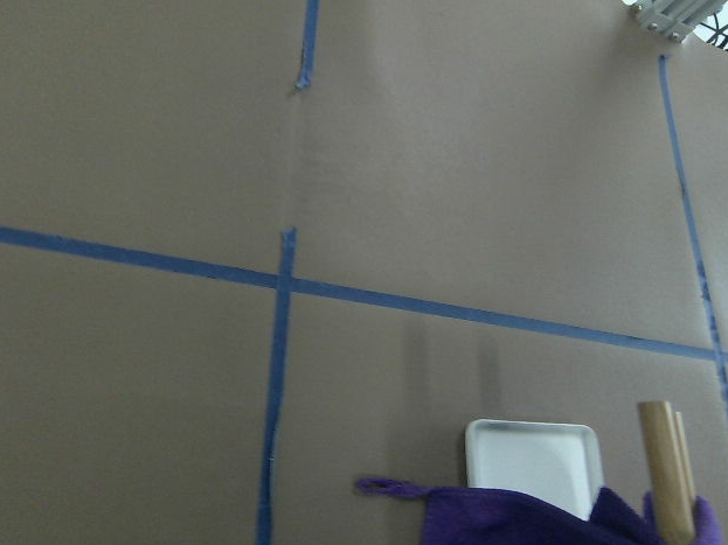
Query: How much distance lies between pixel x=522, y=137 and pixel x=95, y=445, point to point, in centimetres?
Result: 41.1cm
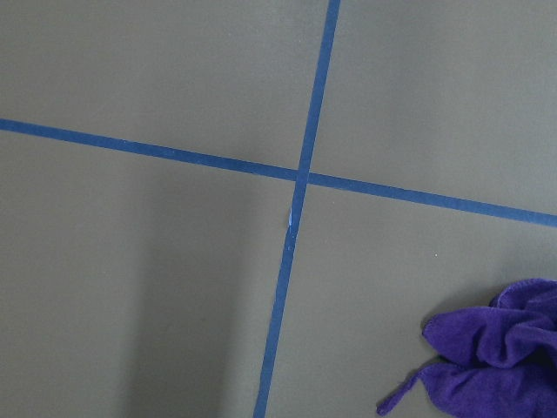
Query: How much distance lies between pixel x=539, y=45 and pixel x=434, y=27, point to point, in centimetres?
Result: 9.4cm
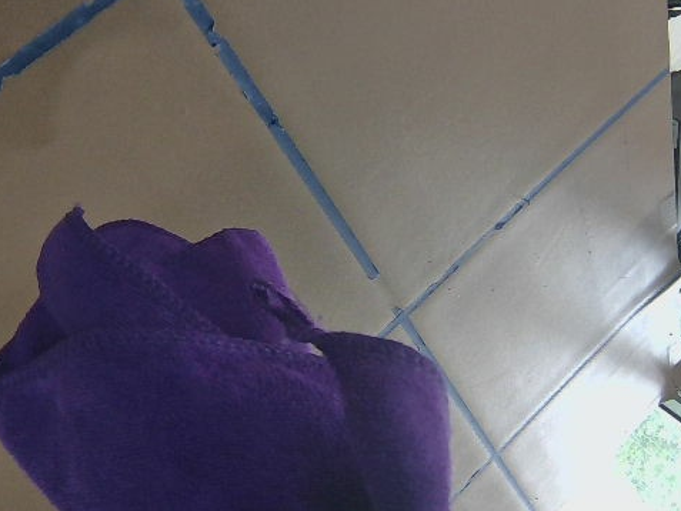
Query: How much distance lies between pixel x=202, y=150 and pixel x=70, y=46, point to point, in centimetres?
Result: 10.2cm
